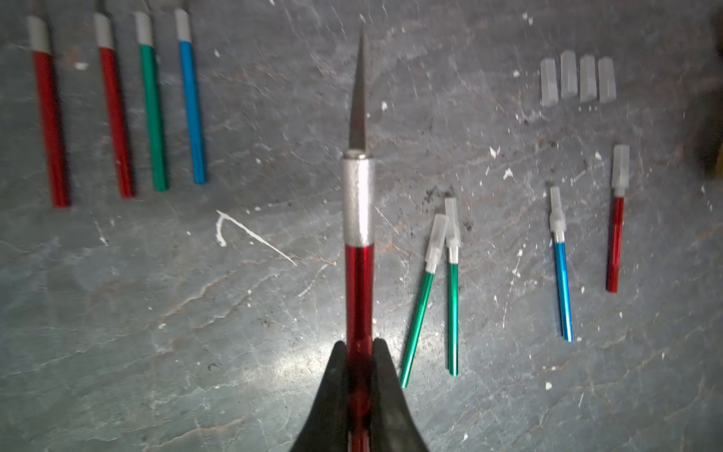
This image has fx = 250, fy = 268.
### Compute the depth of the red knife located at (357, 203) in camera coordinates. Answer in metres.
0.064 m, roughly.

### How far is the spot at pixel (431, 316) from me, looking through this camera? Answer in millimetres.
Roughly 226 mm from the viewpoint.

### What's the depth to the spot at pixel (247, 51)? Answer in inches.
Looks like 7.6 in.

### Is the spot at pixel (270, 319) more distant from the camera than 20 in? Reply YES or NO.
NO.

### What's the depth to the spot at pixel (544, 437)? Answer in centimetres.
Looks like 25.3 cm.

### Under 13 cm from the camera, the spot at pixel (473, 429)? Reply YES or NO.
NO.

